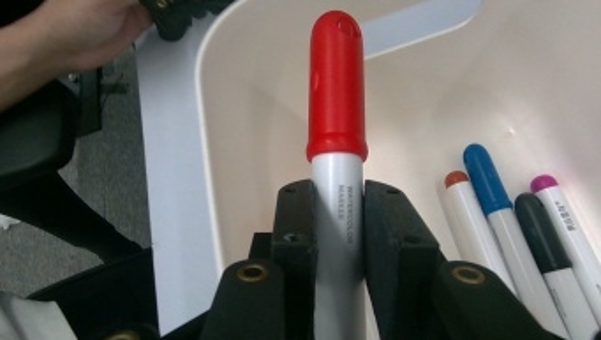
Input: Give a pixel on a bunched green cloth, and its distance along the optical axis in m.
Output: not visible
Input: How much distance separates the camera from the surface at (466, 25), in m? Just the number.
Output: 0.199
